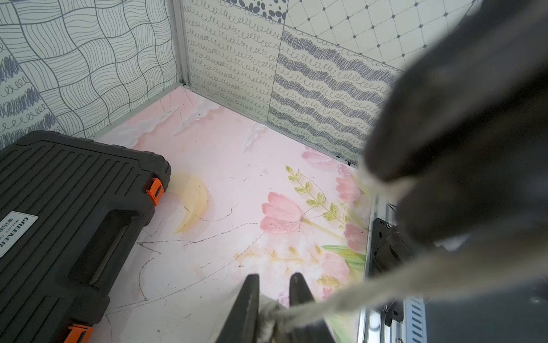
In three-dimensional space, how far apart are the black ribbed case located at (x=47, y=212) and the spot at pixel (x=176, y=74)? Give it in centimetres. Approx. 56.0 cm.
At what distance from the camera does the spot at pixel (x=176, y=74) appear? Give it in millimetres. Approx. 736 mm.
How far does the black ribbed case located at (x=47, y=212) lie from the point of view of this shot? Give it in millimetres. Approx. 330 mm.
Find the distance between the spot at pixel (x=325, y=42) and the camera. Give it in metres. Approx. 0.520 m.
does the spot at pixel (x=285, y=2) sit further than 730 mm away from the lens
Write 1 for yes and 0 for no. 0
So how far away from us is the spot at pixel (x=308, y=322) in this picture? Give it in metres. Approx. 0.067 m.
